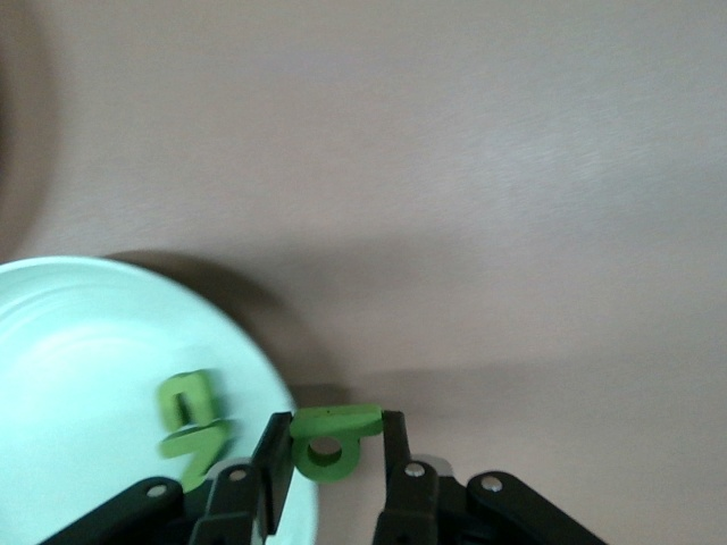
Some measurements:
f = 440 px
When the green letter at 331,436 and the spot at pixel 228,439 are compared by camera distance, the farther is the spot at pixel 228,439.
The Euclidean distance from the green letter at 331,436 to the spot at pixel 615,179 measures 5.9 inches.
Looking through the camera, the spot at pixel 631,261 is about 7.2 inches away.
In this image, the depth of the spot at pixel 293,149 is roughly 7.4 inches.
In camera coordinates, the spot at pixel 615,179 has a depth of 7.1 inches.
